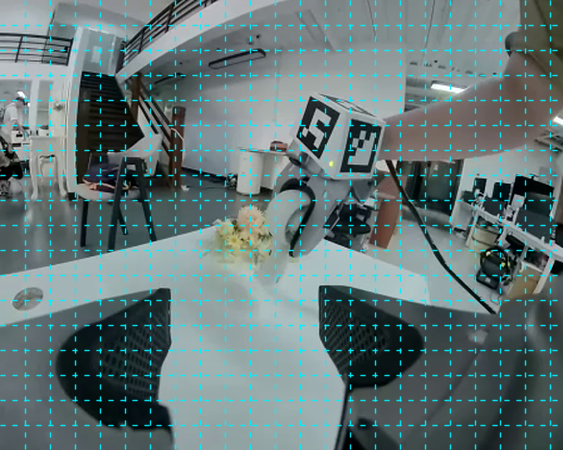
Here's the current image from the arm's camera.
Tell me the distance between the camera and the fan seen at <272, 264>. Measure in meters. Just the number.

0.28

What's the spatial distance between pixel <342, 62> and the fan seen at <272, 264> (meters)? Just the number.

3.25

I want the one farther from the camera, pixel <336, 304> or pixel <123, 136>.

pixel <123, 136>

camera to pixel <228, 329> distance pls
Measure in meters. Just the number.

0.26

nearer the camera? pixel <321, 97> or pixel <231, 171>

pixel <321, 97>

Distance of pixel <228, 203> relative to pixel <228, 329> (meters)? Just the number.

2.33

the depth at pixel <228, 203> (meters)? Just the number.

2.45

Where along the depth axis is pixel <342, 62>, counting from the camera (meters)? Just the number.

2.21

